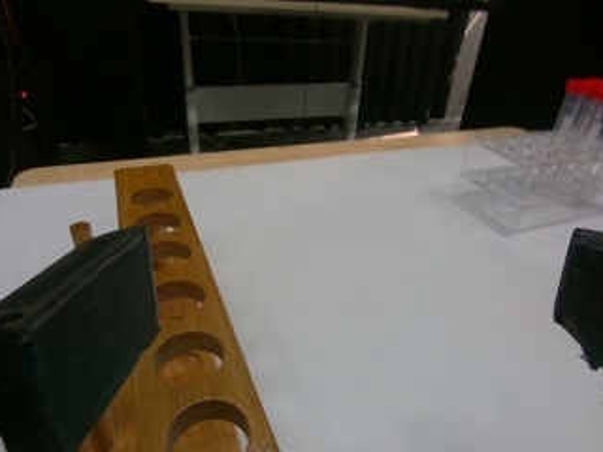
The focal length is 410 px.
Q1. The rack at (174, 311) is how far from the camera? Round it.
A1. 16cm

Q2. What's the z-distance of point (379, 388) from the camera? Round it.
A2. 23cm

Q3. How far does the camera sit from point (492, 319)? Round it.
A3. 28cm

Q4. Please compute the straight-line distance between point (492, 319) and the rack at (174, 311). Round it.
A4. 22cm

Q5. Which is farther out, point (377, 53) or point (343, 240)?
A5. point (377, 53)

